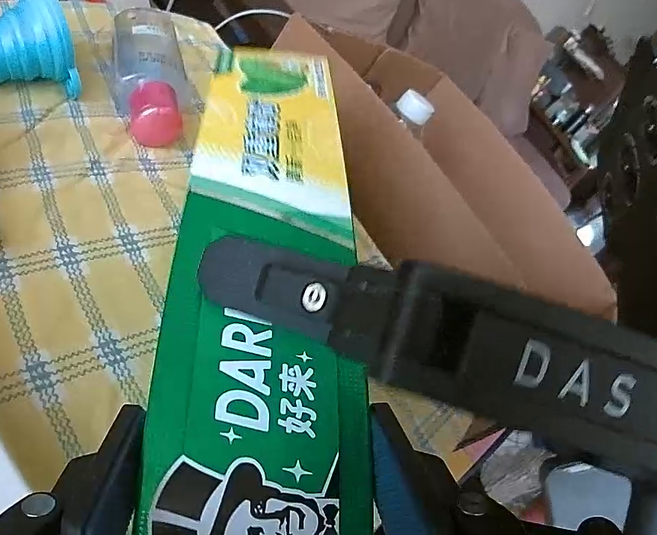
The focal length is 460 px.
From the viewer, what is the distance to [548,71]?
90.82 inches

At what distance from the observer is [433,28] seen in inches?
50.93

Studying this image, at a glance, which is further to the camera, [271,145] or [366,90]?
[366,90]

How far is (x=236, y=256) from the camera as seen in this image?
0.115 meters

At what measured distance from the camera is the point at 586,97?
2468 mm

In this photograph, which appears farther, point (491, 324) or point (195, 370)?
point (195, 370)

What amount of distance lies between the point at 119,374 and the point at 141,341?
0.017 m

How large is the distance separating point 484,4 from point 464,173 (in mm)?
1263

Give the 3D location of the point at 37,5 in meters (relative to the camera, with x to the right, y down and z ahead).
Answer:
(-0.140, -0.139, 0.174)

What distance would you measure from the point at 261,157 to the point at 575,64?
310.4 cm

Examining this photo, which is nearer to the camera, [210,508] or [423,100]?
[210,508]

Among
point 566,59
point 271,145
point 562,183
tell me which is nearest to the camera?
point 271,145

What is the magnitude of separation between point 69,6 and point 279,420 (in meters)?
0.347

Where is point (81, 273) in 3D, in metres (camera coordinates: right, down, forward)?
(-0.098, 0.001, 0.166)

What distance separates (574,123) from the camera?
2207 mm

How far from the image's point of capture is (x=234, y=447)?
0.325 ft

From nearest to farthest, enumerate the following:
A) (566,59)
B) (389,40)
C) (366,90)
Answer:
(366,90) → (389,40) → (566,59)

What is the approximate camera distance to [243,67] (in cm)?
19.5

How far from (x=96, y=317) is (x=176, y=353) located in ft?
0.235

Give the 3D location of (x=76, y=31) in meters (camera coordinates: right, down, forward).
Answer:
(-0.170, -0.174, 0.262)

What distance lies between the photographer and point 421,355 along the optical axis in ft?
0.241

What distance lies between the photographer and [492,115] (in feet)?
5.767

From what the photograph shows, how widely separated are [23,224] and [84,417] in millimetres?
88
